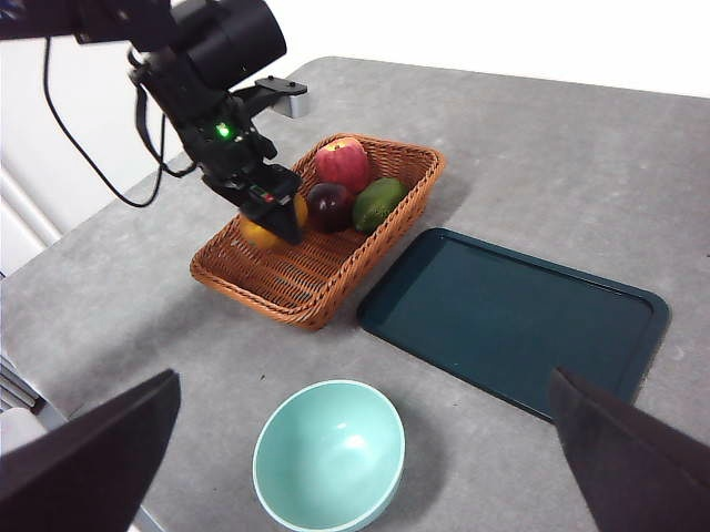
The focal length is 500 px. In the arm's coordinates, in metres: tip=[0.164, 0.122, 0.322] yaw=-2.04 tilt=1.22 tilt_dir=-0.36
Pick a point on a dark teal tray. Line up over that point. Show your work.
Dark teal tray: pixel (510, 316)
Going straight down, the gripper lands: below the picture
Gap right in the picture ≈ 0.071 m
Gap up in the picture ≈ 0.259 m
Picture right, in the arm's axes = (cos(yaw), sin(yaw)) = (cos(-2.04), sin(-2.04)) = (-0.452, -0.892)
Picture up, in the arm's axes = (-sin(yaw), cos(yaw)) = (0.892, -0.452)
Move = gap right · picture right + gap up · picture up = 0.071 · (-0.452, -0.892) + 0.259 · (0.892, -0.452) = (0.199, -0.180) m
Goal = tip + move = (0.164, 0.122) + (0.199, -0.180) = (0.363, -0.058) m
Length of the move = √(0.199² + (-0.180)²) = 0.268 m
Lined up to begin with (within 0.02 m)? 0.268 ≥ 0.02, so no
